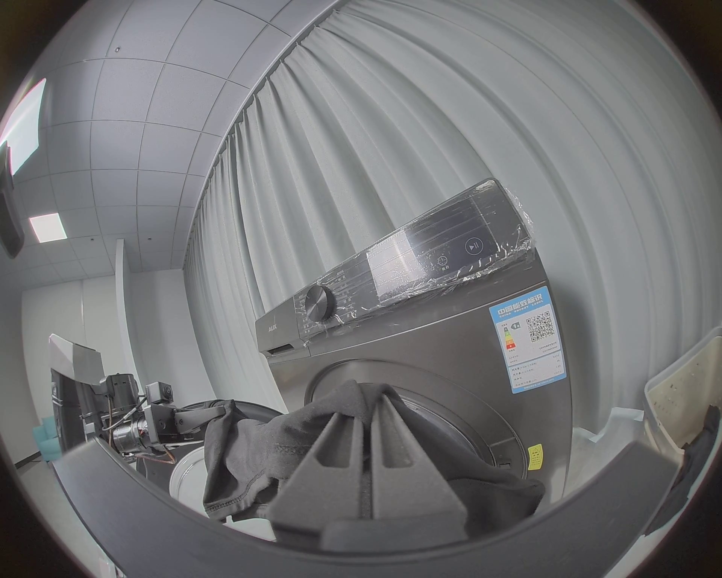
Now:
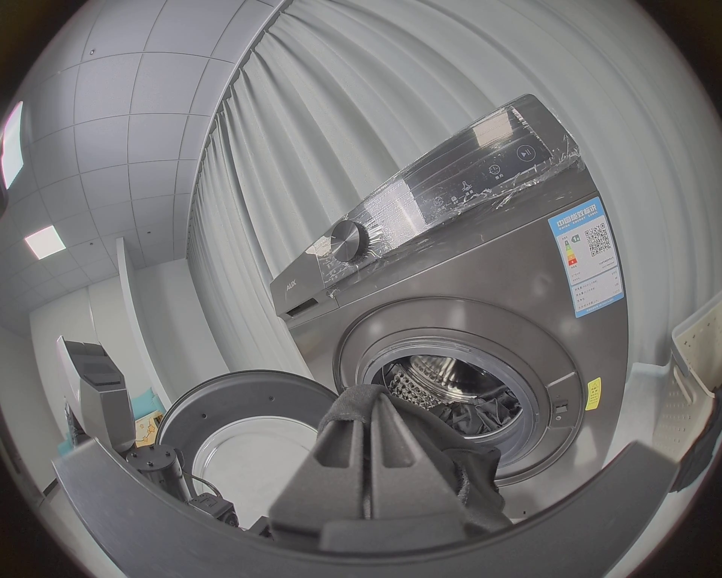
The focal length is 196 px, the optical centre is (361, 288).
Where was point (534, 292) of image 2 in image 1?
[474, 368]
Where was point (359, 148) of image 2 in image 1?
[352, 194]
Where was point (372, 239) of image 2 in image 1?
[339, 306]
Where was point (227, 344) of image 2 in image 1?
[213, 362]
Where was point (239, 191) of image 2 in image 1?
[240, 217]
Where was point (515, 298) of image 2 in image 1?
[457, 372]
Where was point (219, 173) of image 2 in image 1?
[223, 194]
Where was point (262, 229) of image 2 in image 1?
[257, 257]
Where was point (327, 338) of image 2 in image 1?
[301, 380]
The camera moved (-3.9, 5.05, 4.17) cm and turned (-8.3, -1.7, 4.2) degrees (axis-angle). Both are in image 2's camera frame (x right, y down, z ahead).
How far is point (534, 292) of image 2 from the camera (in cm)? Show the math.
In image 1: (474, 368)
Lens distortion: too large to triangulate
Estimated depth ≈ 16.6 cm
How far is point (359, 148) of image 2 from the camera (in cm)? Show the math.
In image 1: (352, 194)
Lens distortion: too large to triangulate
Estimated depth ≈ 67.2 cm
